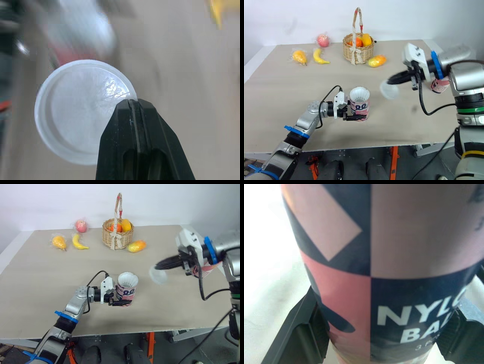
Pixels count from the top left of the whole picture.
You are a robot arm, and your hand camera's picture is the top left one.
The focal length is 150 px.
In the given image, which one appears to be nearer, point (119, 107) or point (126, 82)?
point (119, 107)

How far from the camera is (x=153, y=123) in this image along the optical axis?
0.218 feet

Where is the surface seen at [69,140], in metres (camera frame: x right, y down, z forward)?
(-0.036, 0.035, 0.102)

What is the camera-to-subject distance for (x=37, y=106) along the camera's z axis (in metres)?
0.097

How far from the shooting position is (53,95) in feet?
0.340

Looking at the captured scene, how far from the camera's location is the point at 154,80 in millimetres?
272

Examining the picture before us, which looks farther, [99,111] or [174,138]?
[99,111]

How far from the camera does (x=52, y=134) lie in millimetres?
99

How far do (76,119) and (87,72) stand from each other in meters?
0.035

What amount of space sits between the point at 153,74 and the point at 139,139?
229 mm

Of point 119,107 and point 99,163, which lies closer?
point 99,163

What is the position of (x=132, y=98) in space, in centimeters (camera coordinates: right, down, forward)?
(0.9, 0.6, 10.6)

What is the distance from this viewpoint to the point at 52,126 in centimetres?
10.1

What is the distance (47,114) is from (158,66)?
23.3 centimetres

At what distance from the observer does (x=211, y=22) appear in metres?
0.375

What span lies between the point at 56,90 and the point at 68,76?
0.013 metres

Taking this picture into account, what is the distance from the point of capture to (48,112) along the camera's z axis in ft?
0.333
